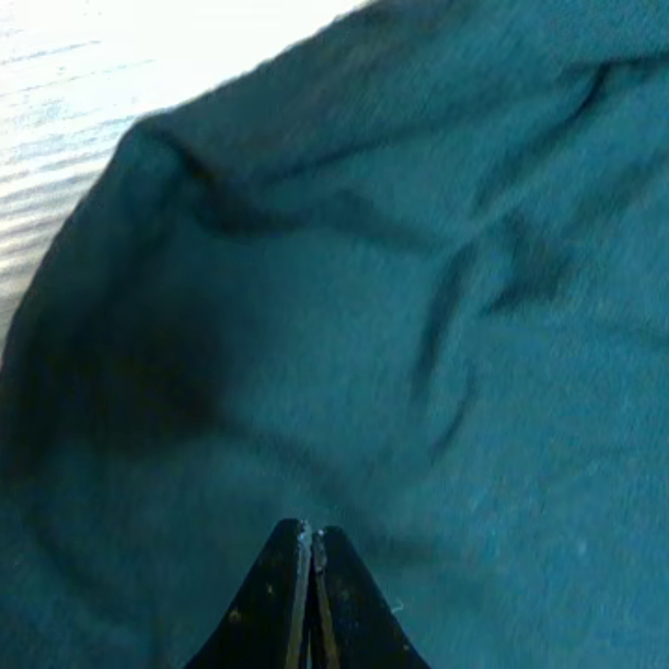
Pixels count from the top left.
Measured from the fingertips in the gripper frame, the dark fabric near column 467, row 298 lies 0.037 metres right, 0.016 metres up and 0.065 metres forward.
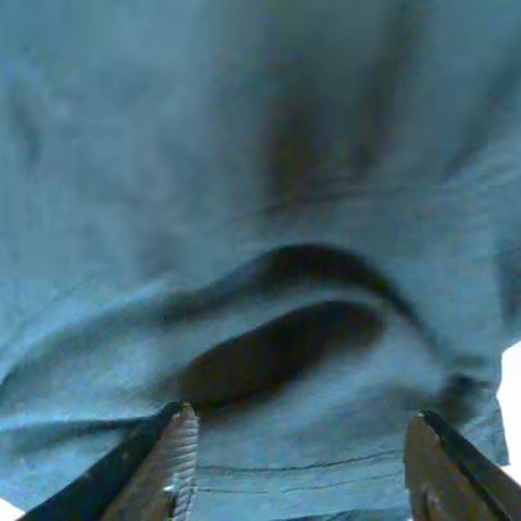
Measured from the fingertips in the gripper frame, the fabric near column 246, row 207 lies 0.014 metres left, 0.030 metres up and 0.047 metres forward.
